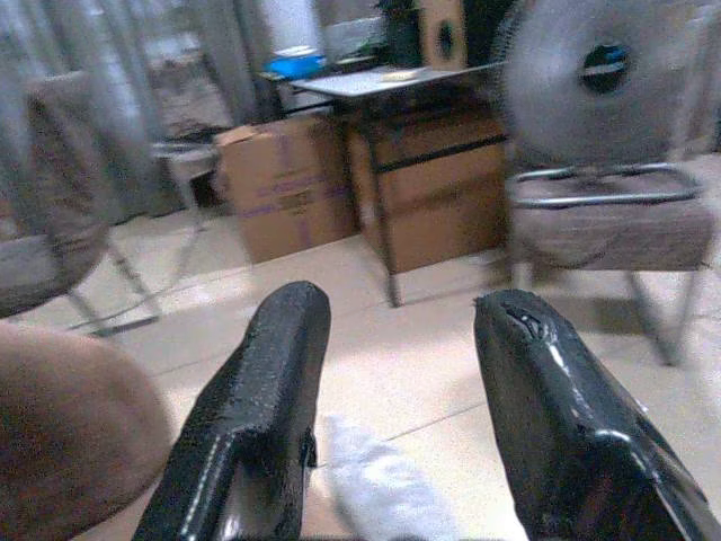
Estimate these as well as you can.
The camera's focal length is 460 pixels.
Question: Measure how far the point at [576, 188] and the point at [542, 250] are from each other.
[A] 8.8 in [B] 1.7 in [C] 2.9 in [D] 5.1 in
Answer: A

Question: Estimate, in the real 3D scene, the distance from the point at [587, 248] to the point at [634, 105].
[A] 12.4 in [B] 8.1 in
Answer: A

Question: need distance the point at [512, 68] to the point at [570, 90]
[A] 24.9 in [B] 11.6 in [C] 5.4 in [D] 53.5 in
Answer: C

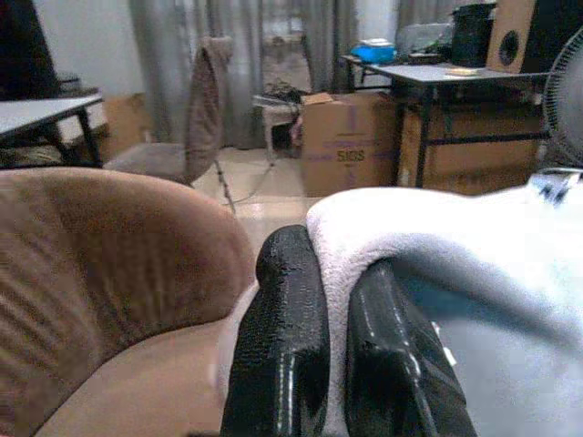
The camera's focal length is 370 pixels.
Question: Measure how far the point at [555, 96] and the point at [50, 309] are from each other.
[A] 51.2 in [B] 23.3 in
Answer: A

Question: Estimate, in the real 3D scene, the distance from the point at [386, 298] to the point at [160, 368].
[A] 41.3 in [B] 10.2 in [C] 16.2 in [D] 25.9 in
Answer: D

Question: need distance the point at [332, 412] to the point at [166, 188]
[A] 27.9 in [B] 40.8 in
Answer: A

